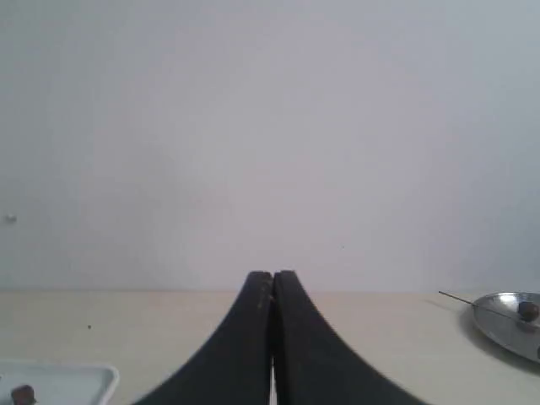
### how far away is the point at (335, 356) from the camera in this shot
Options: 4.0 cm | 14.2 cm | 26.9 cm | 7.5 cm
7.5 cm

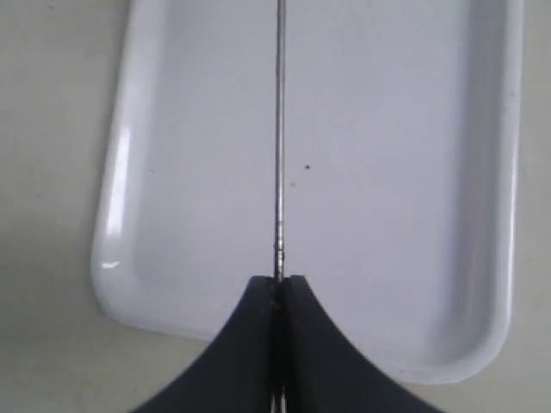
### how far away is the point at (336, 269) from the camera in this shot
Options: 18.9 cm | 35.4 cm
18.9 cm

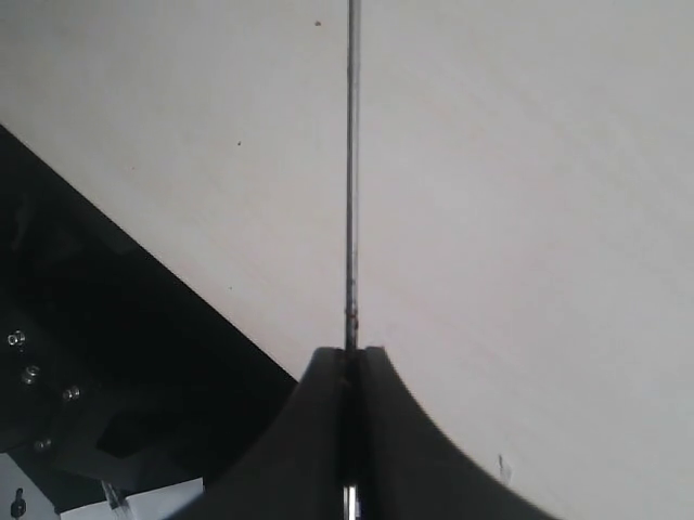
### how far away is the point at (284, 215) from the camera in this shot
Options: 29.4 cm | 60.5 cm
29.4 cm

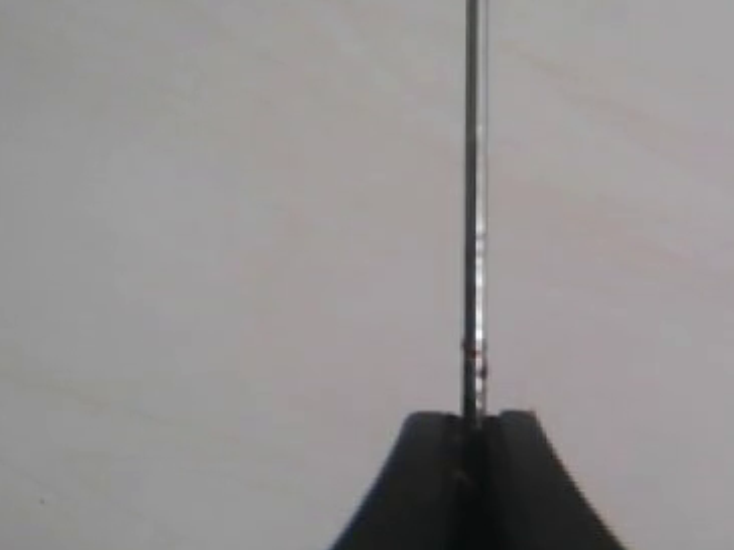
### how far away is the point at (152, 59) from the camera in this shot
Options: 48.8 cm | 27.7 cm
27.7 cm

